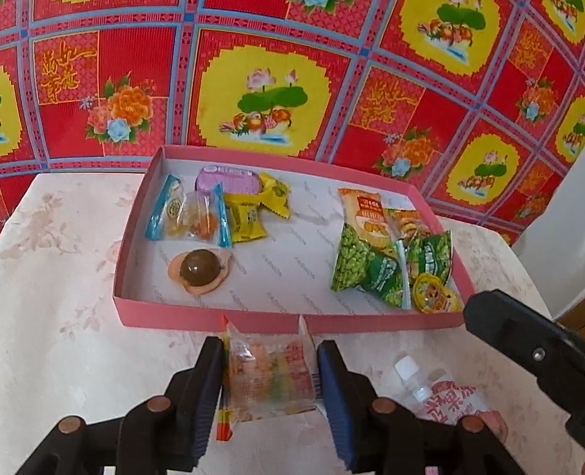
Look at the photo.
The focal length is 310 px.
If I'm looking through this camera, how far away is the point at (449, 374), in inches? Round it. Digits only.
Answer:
8
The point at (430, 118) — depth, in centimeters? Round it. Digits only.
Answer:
28
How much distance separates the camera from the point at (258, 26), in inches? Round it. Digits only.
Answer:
8
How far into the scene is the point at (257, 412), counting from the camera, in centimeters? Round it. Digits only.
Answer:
9
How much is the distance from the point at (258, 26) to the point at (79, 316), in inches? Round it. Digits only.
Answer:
10
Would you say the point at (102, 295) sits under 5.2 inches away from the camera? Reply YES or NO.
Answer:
NO
